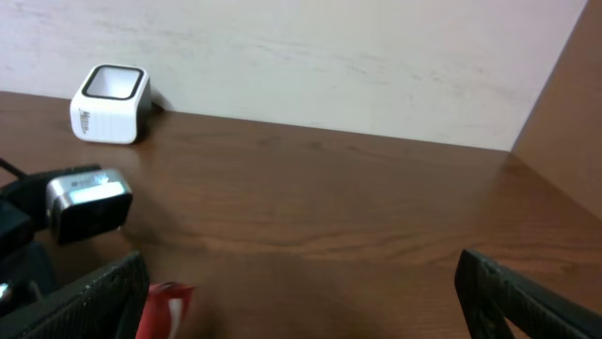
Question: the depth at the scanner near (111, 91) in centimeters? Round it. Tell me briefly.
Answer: The scanner near (111, 91) has a depth from the camera of 46 centimetres.

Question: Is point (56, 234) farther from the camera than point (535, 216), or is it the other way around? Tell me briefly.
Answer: Of the two, point (56, 234) and point (535, 216), the farther is point (535, 216).

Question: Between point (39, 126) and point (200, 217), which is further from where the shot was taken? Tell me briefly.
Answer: Depth comparison of point (200, 217) and point (39, 126): the farther is point (39, 126).

